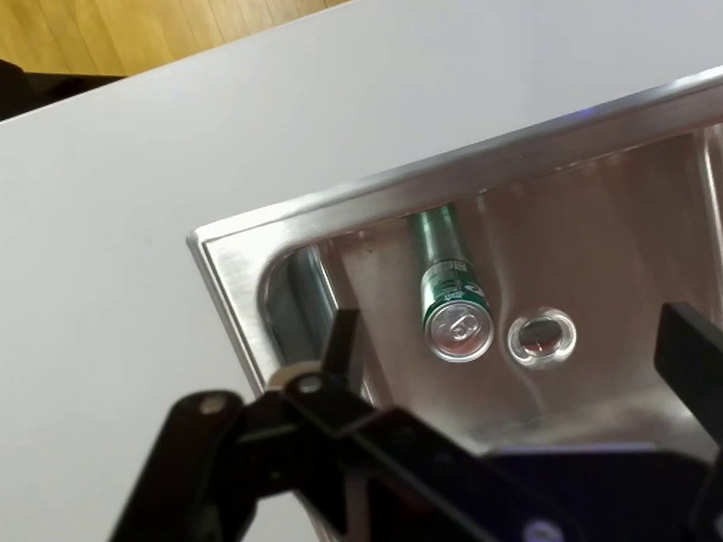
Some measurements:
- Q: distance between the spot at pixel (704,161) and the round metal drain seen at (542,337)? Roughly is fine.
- 21 cm.
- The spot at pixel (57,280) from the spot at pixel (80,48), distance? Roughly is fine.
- 116 cm.
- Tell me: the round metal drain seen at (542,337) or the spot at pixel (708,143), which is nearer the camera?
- The spot at pixel (708,143).
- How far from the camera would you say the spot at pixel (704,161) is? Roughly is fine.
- 44 cm.
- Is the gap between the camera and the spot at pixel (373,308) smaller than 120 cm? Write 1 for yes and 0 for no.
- 1
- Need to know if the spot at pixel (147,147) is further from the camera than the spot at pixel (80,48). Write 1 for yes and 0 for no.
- 0
